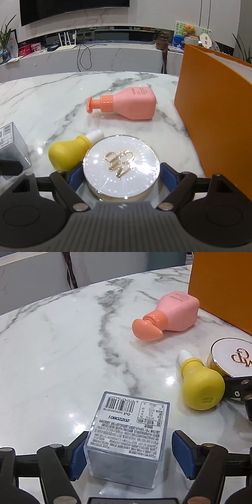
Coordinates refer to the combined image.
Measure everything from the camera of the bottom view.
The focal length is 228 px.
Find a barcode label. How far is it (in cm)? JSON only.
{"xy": [128, 437], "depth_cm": 12.5}
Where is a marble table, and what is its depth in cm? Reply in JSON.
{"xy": [9, 367], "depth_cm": 23.5}
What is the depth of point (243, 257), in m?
0.243
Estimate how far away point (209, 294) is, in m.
0.315
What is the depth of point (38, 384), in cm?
21.8
